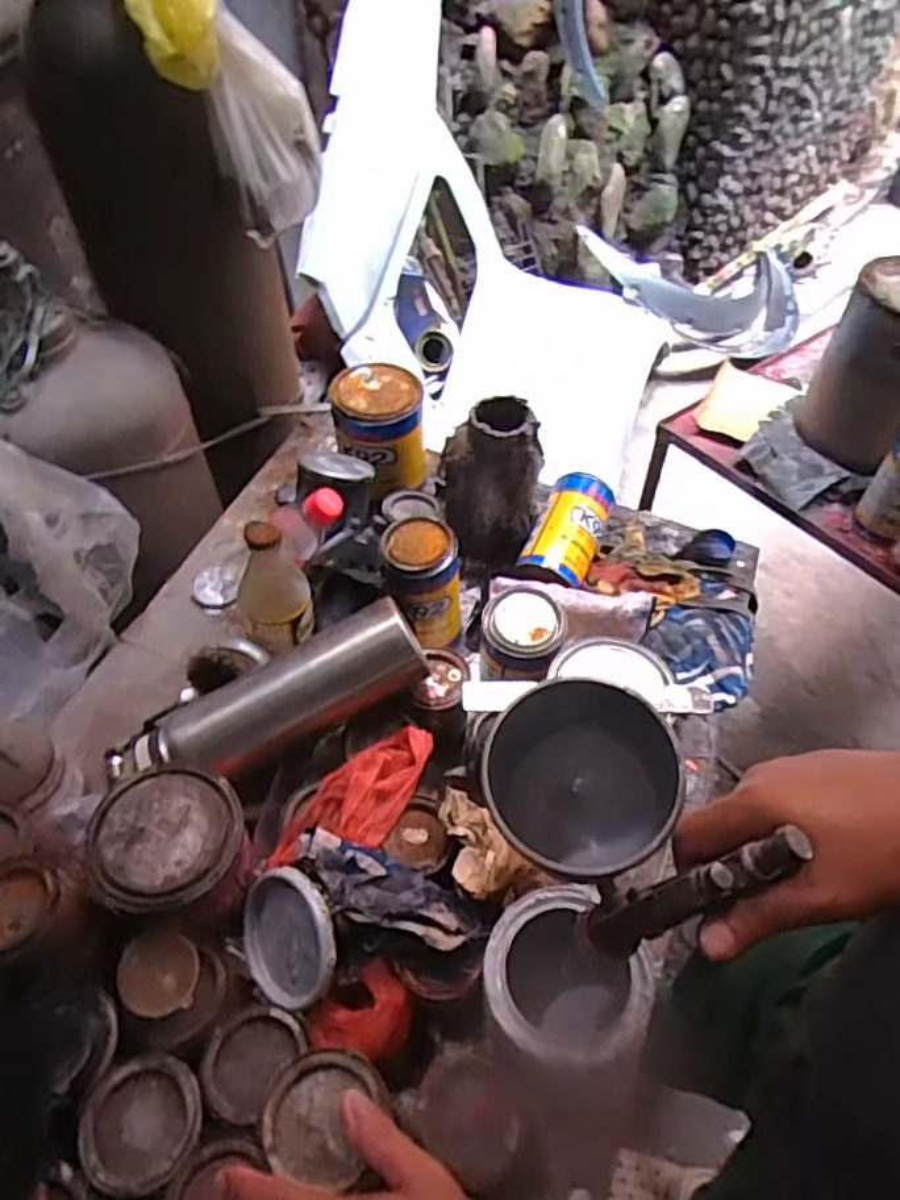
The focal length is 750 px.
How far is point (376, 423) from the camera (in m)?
0.832
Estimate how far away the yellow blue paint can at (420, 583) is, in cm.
73.4
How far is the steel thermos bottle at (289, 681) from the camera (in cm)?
63.3
